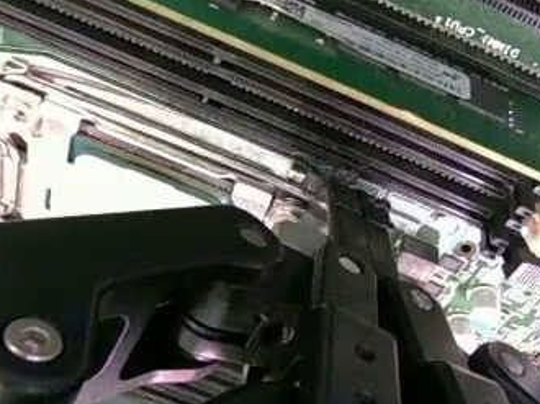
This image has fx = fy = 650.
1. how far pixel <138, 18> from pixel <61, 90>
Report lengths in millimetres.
29 mm
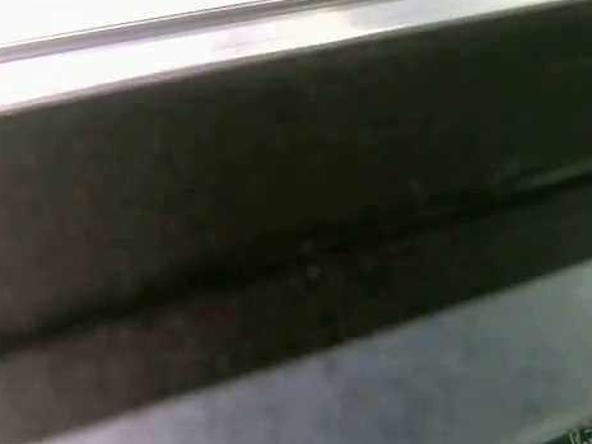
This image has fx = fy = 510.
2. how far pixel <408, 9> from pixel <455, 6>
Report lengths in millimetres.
22 mm
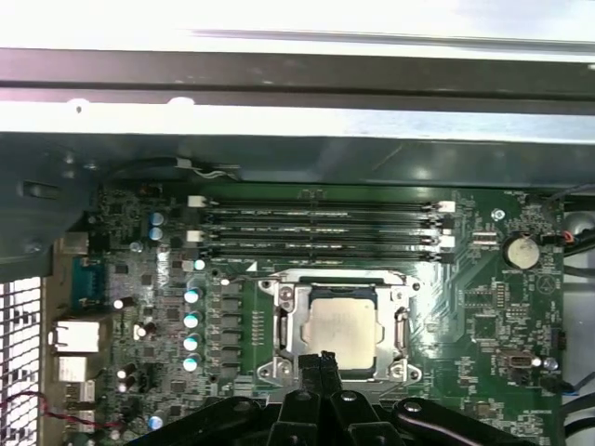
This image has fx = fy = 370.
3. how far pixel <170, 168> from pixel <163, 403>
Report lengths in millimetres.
146 mm
